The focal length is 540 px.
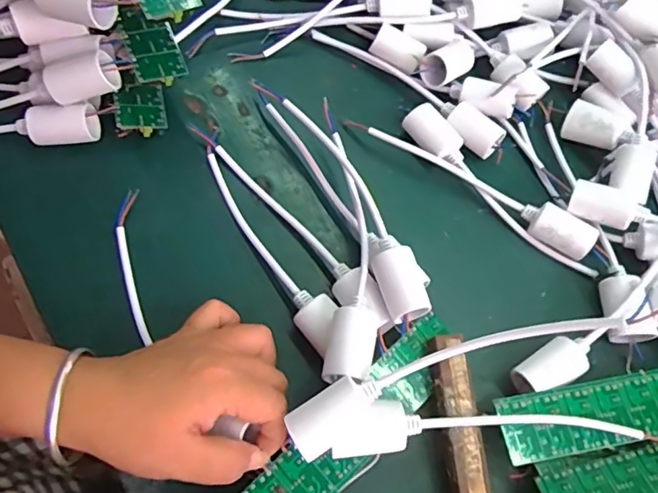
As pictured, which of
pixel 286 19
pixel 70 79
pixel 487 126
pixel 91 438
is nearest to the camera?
pixel 91 438

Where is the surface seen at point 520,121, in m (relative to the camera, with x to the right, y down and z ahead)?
(0.164, -0.107, 0.459)

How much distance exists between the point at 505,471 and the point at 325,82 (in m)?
0.334

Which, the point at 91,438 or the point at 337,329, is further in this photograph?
the point at 337,329

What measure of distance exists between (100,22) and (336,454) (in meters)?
0.310

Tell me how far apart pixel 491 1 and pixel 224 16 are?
9.09 inches

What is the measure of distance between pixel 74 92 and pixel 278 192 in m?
0.160

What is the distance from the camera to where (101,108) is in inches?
15.99

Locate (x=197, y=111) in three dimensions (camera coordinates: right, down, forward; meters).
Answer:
(-0.106, -0.109, 0.438)

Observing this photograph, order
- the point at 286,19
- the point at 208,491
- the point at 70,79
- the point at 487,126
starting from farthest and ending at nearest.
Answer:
the point at 286,19 > the point at 487,126 > the point at 70,79 > the point at 208,491

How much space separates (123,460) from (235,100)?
28.5cm

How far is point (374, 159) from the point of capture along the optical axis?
17.41 inches

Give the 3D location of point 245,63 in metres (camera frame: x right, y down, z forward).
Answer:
(-0.071, -0.157, 0.464)

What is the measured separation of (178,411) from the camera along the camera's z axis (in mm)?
279

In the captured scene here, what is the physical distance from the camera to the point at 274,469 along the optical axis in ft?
1.030

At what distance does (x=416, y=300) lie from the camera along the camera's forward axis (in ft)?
1.080

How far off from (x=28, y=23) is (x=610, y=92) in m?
0.454

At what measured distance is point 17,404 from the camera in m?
0.284

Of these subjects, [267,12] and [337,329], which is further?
[267,12]

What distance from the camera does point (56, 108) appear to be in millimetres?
396

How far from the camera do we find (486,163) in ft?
1.454

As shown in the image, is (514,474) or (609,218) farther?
(609,218)

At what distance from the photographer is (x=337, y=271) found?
0.373 metres
